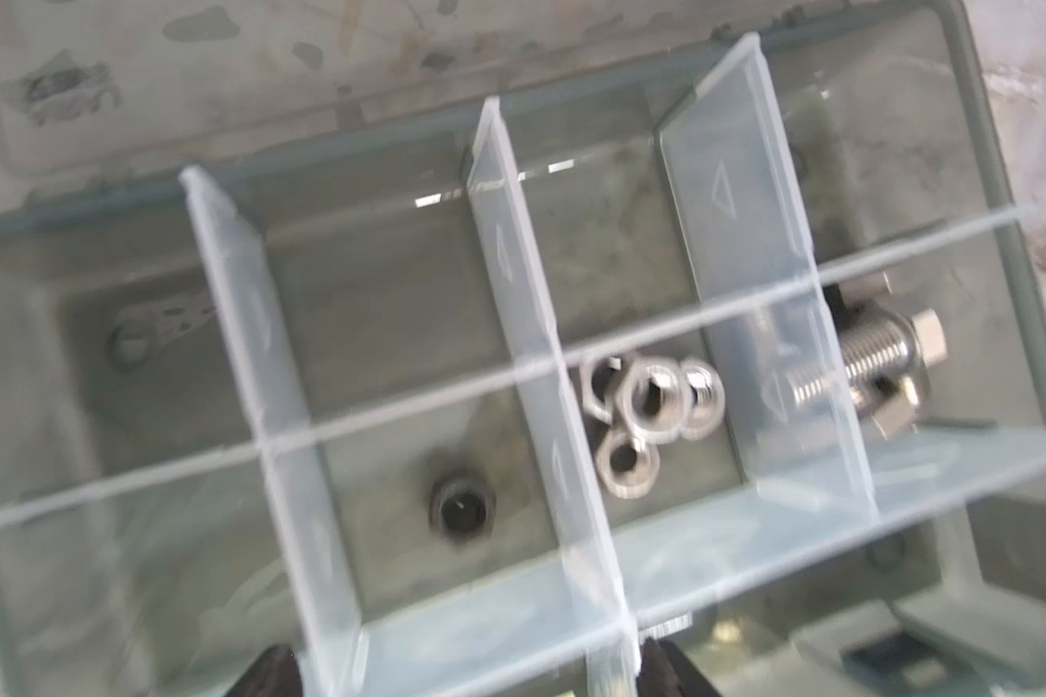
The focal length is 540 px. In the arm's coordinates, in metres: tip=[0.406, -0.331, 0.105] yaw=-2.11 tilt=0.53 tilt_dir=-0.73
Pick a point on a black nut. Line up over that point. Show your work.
Black nut: at (460, 494)
Where the gripper would land: (439, 550)
Offset right in the image ~ 0.007 m
Offset up in the image ~ 0.018 m
Image right, in the arm's axes = (cos(yaw), sin(yaw)) = (cos(-2.11), sin(-2.11)) = (-0.513, -0.858)
Image up, in the arm's axes = (-sin(yaw), cos(yaw)) = (0.858, -0.513)
Move = offset right * image right + offset up * image up = 0.007 * (-0.513, -0.858) + 0.018 * (0.858, -0.513) = (0.012, -0.015) m
Goal = tip + move = (0.406, -0.331) + (0.012, -0.015) = (0.418, -0.346) m
Distance to move = sqrt(0.012**2 + (-0.015)**2) = 0.019 m
Already lined up (within 0.02 m)? 0.019 < 0.02, so yes
